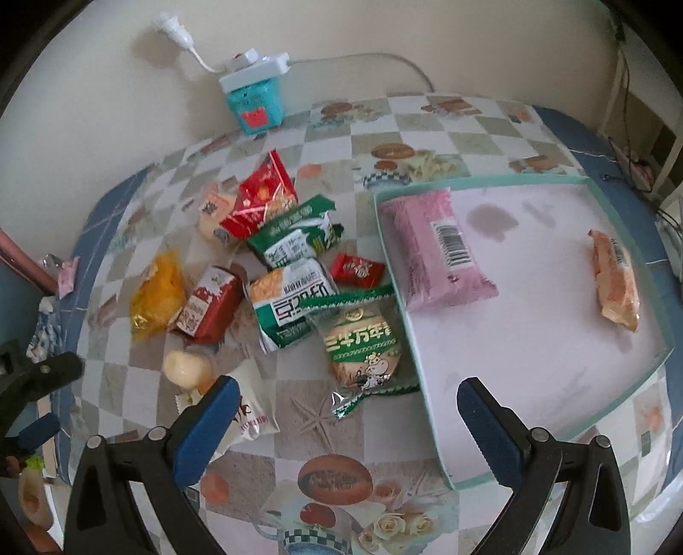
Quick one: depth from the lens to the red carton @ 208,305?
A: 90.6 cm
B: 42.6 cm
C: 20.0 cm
C
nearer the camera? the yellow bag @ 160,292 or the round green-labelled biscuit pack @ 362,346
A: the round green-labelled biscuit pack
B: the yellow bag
A
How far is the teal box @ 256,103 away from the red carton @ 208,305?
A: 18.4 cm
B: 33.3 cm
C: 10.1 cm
B
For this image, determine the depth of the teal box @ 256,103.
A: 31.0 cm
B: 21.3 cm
A
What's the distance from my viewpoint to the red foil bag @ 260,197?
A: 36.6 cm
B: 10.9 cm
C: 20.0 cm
C
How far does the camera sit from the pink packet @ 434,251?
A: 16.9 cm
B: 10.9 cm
A
